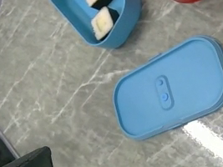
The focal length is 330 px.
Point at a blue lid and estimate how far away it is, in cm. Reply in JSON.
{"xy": [172, 87], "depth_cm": 44.3}
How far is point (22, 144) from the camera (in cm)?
67.8
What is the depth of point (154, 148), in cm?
46.9
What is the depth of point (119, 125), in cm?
49.5
